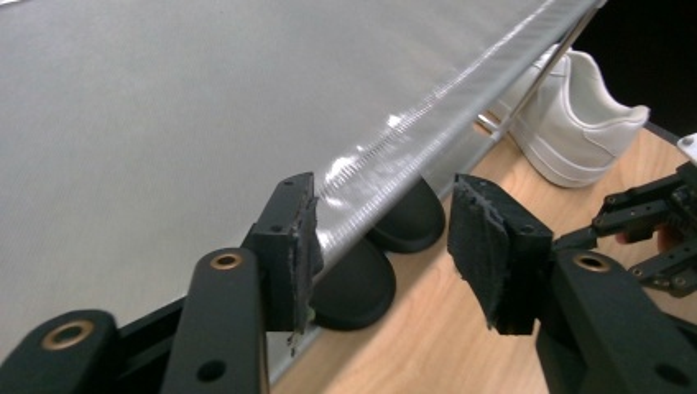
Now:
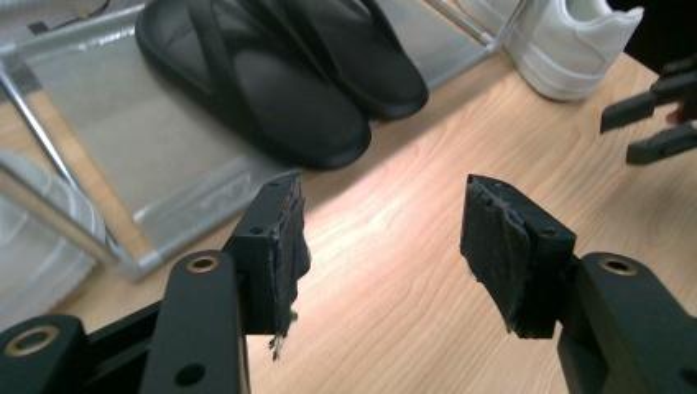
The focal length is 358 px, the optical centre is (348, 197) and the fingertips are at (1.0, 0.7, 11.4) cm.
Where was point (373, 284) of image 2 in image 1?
out of view
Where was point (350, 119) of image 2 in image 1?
[376, 272]
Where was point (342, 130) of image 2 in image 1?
[369, 285]
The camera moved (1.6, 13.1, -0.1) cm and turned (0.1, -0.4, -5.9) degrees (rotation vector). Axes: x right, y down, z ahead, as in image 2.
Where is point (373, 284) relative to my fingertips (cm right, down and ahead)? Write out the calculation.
In image 1: out of view, so can't triangulate
Depth ≈ 27.9 cm
Right of the camera = (x − centre x) × depth ÷ focal length = (373 − 348) × 27.9 ÷ 358 = 1.9 cm
Down from the camera = (y − centre y) × depth ÷ focal length = (284 − 197) × 27.9 ÷ 358 = 6.8 cm
Offset = (right, down, depth) − fingertips = (1.9, 6.8, 27.9) − (1.0, 0.7, 11.4) = (0.9, 6.1, 16.5) cm
Between the fingers? no
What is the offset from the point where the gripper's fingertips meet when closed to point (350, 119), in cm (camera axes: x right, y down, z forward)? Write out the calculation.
In image 1: (376, 272)
Lens distortion: small
Without the rotation = (376, 272) rotated by (-0.1, 0.4, 5.9) degrees = (371, 275)
Disparity in y = 275 − 119 = 156 px
Pixels from centre = 275 − 197 = 78 px
Depth = (focal length × move down − pixels from centre × move ahead) ÷ disparity = (358 × 13.1 − 78 × (-0.1)) ÷ 156 = (4689.8 − (-7.8)) ÷ 156 = 4697.6 ÷ 156 = 30.1 cm
Right of the camera = (x − centre x) × depth ÷ focal length = (350 − 348) × 30.1 ÷ 358 = 0.2 cm
Down from the camera = (y − centre y) × depth ÷ focal length = (119 − 197) × 30.1 ÷ 358 = -6.6 cm
Offset = (right, down, depth) − fingertips = (0.2, -6.6, 30.1) − (1.0, 0.7, 11.4) = (-0.8, -7.3, 18.7) cm
Between the fingers? no
